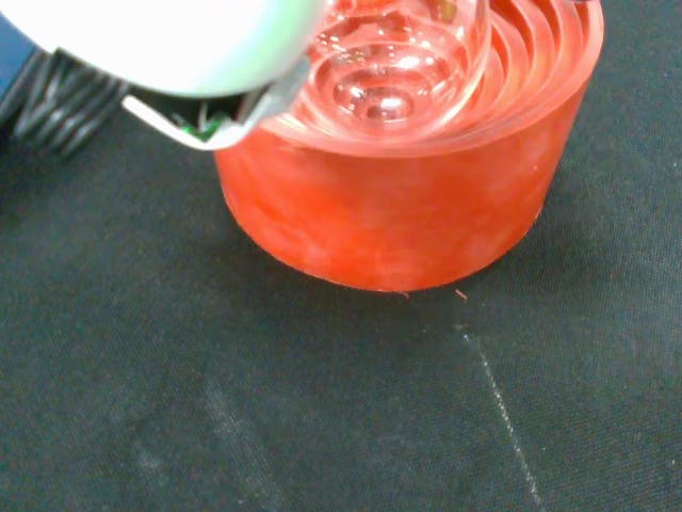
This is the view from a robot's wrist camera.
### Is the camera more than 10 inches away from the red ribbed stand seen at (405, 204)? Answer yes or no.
no

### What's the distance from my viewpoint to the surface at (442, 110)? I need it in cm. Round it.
15 centimeters

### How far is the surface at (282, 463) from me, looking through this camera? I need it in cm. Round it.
14 centimeters

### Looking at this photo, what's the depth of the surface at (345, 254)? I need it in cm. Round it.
15 centimeters

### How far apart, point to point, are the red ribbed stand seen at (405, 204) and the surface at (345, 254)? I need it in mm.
23 millimeters

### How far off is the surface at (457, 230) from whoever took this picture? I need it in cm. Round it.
15 centimeters

